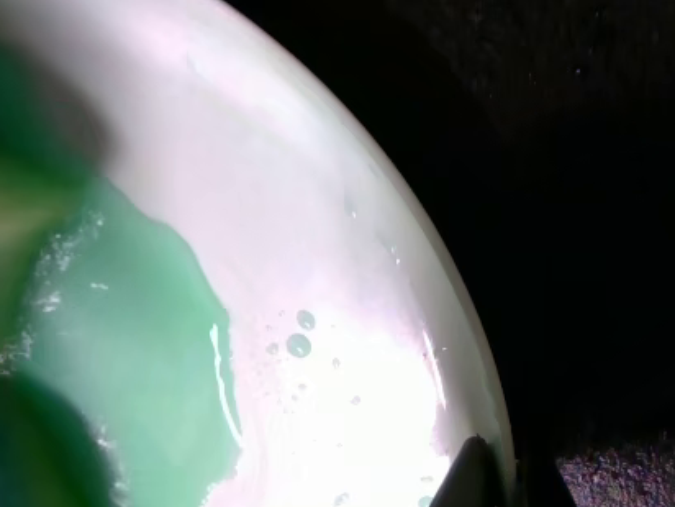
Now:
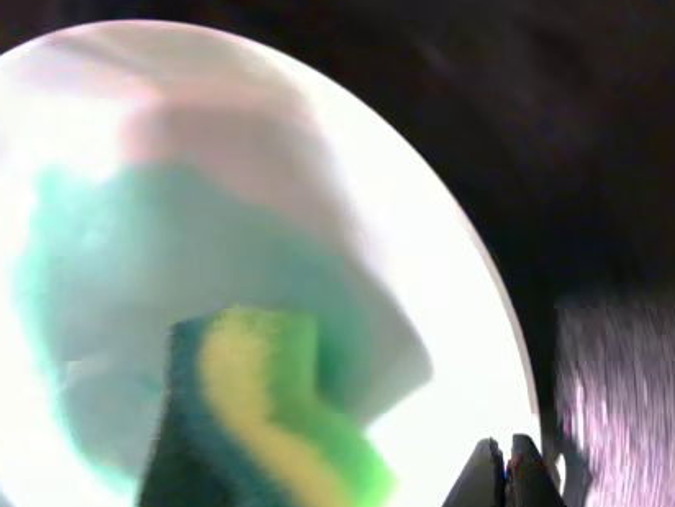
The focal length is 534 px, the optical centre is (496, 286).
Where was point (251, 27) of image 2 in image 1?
out of view
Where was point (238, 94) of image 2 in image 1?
out of view
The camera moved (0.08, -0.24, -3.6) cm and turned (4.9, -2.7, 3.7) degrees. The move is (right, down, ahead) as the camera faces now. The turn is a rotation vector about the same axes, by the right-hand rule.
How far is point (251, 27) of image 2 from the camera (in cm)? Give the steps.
Same point in image 1: out of view, so can't triangulate
Depth by eye ≈ 13.0 cm
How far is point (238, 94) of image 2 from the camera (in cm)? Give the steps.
Same point in image 1: out of view, so can't triangulate
Depth by eye ≈ 12.9 cm
